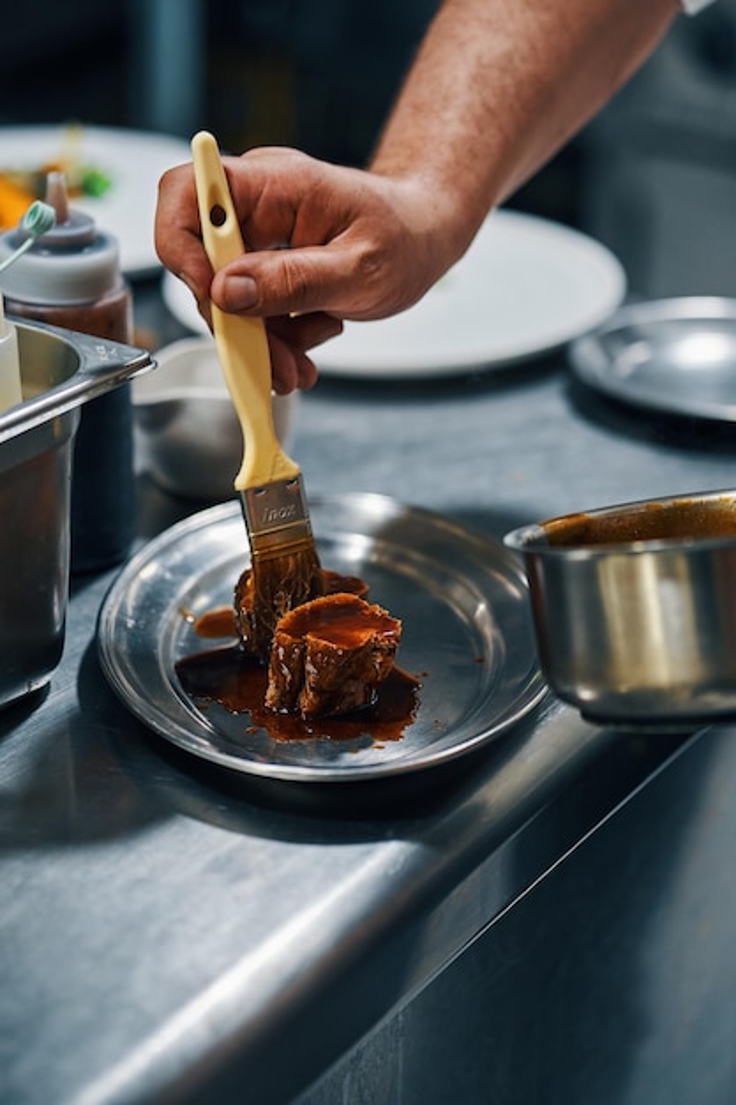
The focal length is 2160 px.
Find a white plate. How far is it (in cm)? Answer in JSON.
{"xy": [477, 306], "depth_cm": 136.8}
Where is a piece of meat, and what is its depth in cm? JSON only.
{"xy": [330, 655], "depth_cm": 88.5}
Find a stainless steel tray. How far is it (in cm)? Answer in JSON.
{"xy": [398, 572], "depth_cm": 103.2}
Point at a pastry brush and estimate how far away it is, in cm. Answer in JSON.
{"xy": [256, 422], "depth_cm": 93.7}
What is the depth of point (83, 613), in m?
1.003
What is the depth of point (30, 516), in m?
0.878
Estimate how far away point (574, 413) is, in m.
1.263
